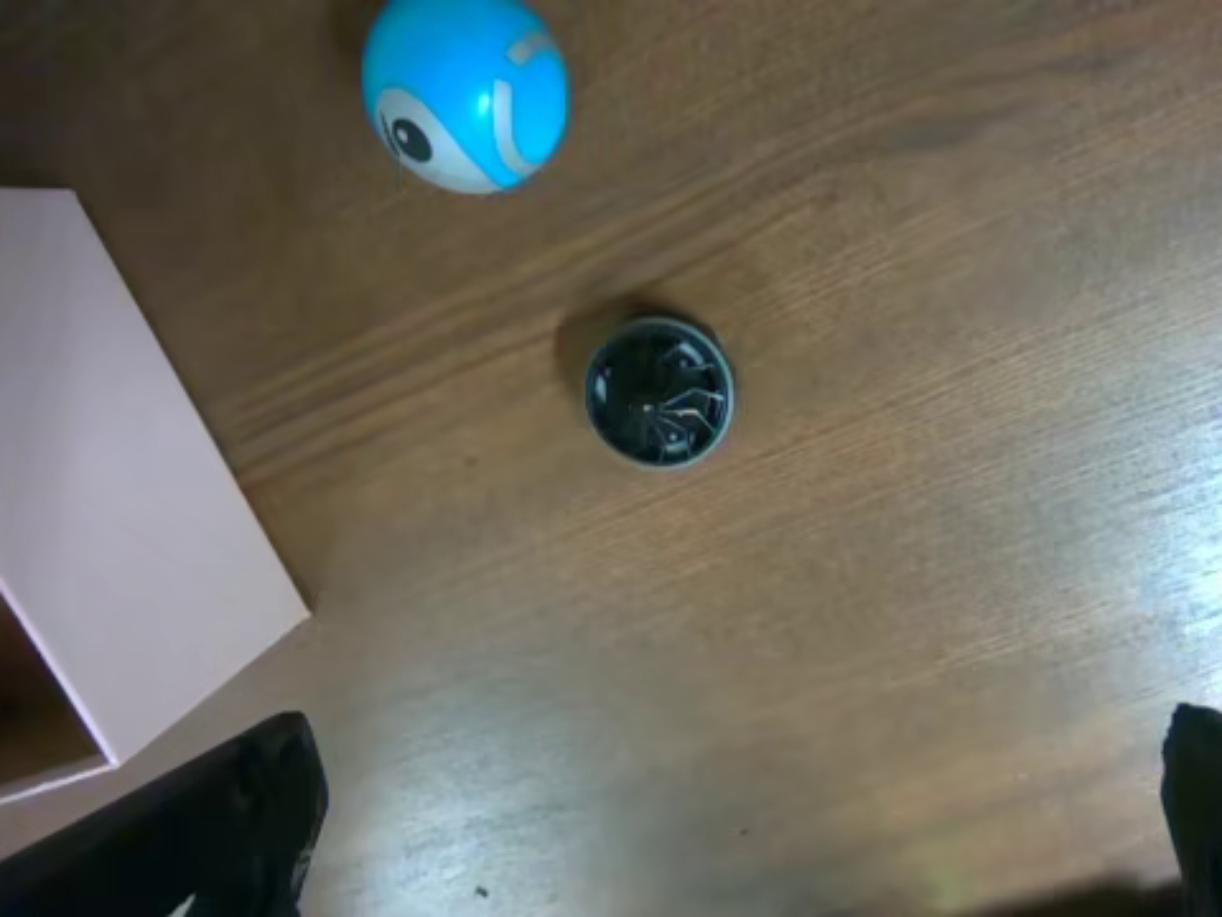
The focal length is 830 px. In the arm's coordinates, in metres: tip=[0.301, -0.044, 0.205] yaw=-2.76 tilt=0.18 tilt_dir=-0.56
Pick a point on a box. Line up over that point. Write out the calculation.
Box: at (126, 597)
Spot straight below the gripper: (788, 389)
Gap right in the image: about -0.204 m
Gap up in the image: about -0.056 m
Image right, in the arm's axes = (cos(yaw), sin(yaw)) = (cos(-2.76), sin(-2.76)) = (-0.928, -0.372)
Image up, in the arm's axes = (-sin(yaw), cos(yaw)) = (0.372, -0.928)
Move = gap right * image right + gap up * image up = -0.204 * (-0.928, -0.372) + (-0.056) * (0.372, -0.928) = (0.168, 0.128) m
New position = tip + move = (0.301, -0.044) + (0.168, 0.128) = (0.469, 0.084) m
Length of the move = sqrt(0.168^2 + 0.128^2) = 0.211 m
Lined up already (within 0.02 m)? 0.211 >= 0.02, so no
